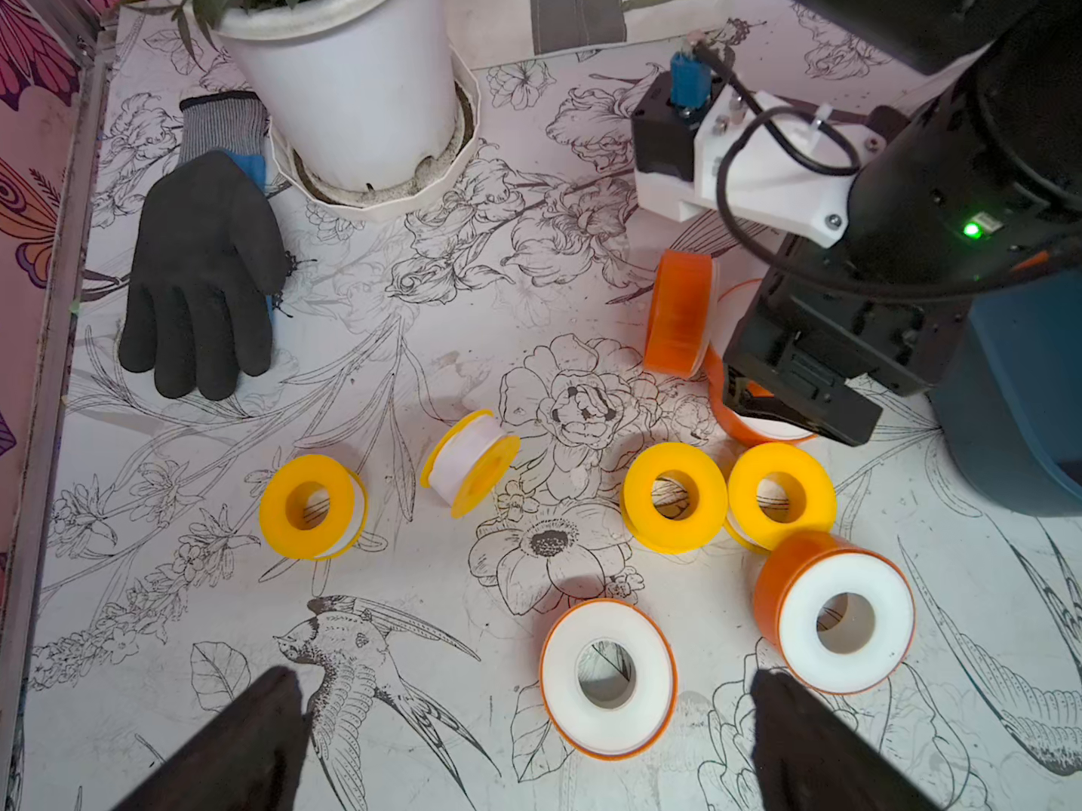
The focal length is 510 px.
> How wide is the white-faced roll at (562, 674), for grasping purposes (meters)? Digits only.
0.072
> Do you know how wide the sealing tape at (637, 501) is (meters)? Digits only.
0.060
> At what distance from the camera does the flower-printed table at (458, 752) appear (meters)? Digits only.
0.282
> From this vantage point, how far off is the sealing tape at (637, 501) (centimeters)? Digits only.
29.3
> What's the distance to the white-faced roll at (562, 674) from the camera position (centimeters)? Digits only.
27.0
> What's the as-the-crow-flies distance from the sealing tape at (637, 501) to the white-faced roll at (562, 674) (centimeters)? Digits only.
9.7
